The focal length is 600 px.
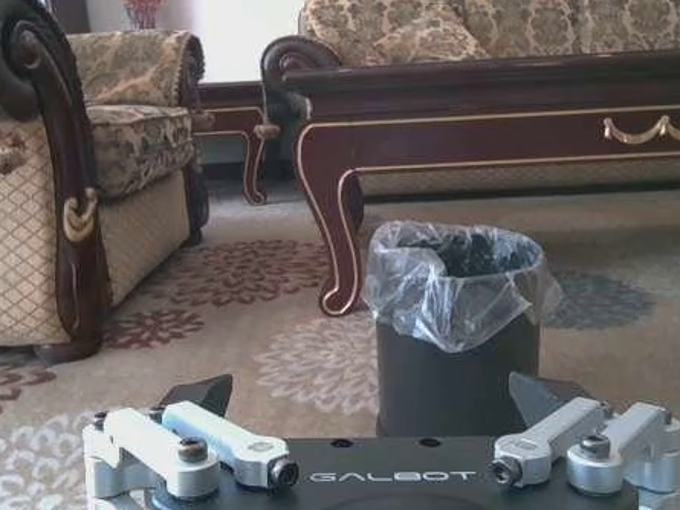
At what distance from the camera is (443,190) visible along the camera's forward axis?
7.850 feet

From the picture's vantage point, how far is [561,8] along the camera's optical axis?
2.768m

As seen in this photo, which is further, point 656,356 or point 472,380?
point 656,356

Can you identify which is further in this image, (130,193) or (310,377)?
(130,193)

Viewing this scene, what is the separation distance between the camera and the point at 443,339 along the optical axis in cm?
66.0

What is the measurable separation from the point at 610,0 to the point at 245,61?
1.806 metres

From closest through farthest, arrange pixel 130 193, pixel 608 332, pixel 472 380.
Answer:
pixel 472 380 < pixel 608 332 < pixel 130 193

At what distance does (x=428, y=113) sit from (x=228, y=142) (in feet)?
7.005

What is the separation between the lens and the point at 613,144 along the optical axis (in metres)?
1.188

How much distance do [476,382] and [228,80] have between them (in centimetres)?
282.0

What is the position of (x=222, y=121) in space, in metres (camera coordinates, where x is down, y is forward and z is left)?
(-0.540, 2.423, 0.473)

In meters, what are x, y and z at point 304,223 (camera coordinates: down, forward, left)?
(-0.113, 2.162, 0.124)

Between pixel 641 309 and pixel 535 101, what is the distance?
48.6cm

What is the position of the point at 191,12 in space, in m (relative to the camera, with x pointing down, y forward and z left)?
(-1.262, 3.109, 0.770)

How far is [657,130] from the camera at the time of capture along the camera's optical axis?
1176 millimetres

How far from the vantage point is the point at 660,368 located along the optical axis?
99.5 centimetres

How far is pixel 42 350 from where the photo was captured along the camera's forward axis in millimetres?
1140

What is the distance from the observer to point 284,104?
244.0cm

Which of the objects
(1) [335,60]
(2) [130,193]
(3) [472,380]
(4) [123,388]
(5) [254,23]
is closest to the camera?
(3) [472,380]

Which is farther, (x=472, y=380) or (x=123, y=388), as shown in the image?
(x=123, y=388)

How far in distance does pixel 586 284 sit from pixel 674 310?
0.209m

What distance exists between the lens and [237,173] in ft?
10.573

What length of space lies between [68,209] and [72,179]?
5.8cm
